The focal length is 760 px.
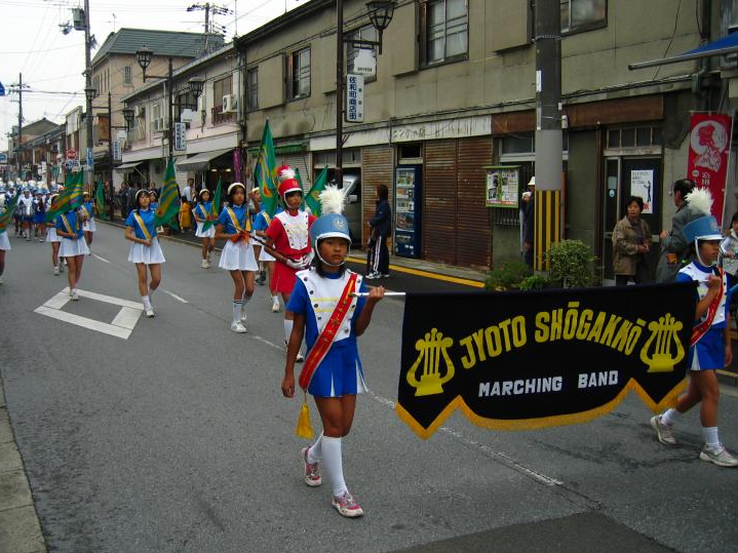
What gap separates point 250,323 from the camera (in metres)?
11.0

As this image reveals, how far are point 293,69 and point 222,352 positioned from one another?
19.4 metres

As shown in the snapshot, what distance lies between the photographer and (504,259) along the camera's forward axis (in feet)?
53.4

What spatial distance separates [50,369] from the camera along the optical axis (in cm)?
820

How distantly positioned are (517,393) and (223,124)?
30.0 m

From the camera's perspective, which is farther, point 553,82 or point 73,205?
point 73,205

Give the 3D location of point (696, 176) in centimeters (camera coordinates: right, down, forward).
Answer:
(480, -146, 1127)

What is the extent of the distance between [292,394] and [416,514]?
1029mm

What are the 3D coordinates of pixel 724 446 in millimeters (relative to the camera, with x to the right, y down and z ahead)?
(2634, 1264, 5716)

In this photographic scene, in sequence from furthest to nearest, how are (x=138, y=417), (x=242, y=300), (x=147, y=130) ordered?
(x=147, y=130)
(x=242, y=300)
(x=138, y=417)

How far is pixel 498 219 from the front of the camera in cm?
1639

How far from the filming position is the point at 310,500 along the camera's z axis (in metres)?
4.80

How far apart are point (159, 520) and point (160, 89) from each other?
42658mm

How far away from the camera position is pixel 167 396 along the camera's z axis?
7176 mm

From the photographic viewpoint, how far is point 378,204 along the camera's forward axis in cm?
1563

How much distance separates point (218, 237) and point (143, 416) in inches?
175

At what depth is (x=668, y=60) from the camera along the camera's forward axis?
10028 millimetres

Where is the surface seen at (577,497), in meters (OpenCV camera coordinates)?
(1.31, 1.39, 4.82)

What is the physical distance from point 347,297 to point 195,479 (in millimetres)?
1723

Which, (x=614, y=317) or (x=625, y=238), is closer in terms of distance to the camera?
(x=614, y=317)

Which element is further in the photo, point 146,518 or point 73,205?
point 73,205

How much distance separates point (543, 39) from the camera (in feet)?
35.0

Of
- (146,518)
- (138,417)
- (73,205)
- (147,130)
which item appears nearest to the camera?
(146,518)
